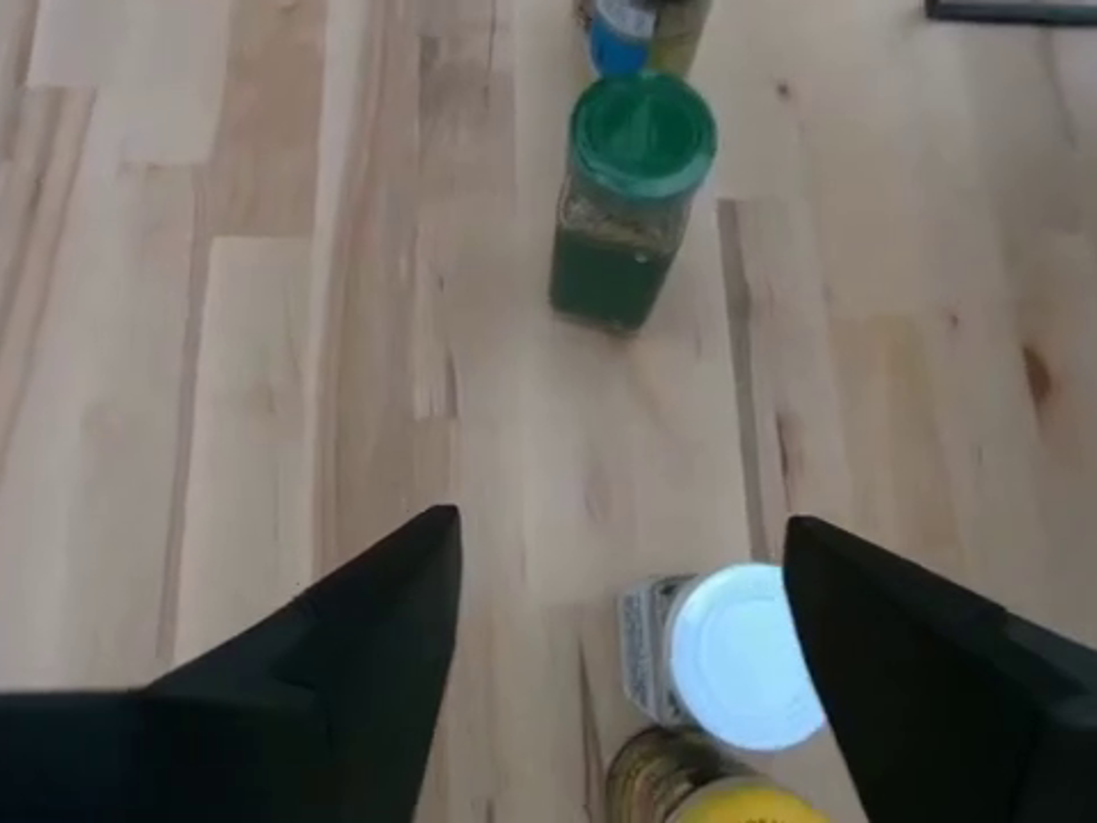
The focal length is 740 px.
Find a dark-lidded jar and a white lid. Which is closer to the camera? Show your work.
Dark-lidded jar: at (643, 129), depth ≈ 22.1 cm
White lid: at (741, 673), depth ≈ 18.2 cm
Compare the depths: 18.2 < 22.1
Closer to the camera: white lid
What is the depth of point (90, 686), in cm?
27.0
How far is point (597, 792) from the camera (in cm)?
27.1
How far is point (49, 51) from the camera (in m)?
0.336
